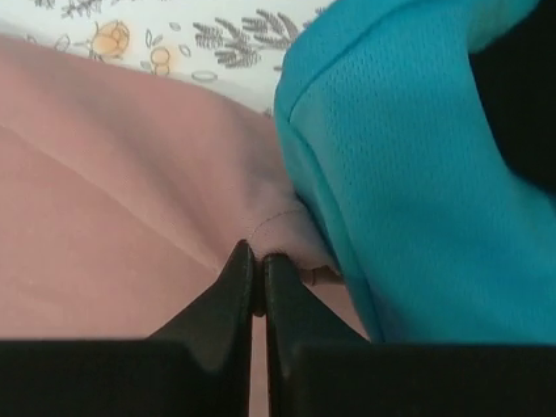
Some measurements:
pixel x=434, y=156 depth (from camera): 11 centimetres
pixel x=327, y=182 depth (from camera): 13 centimetres
pixel x=495, y=0 depth (from camera): 12 centimetres
pixel x=102, y=272 depth (from camera): 23 centimetres
pixel x=441, y=213 depth (from camera): 11 centimetres
pixel x=220, y=331 depth (from camera): 8 centimetres
straight-line distance pixel x=327, y=182 to pixel x=47, y=167: 16 centimetres
camera-to-pixel x=47, y=167 distance: 23 centimetres
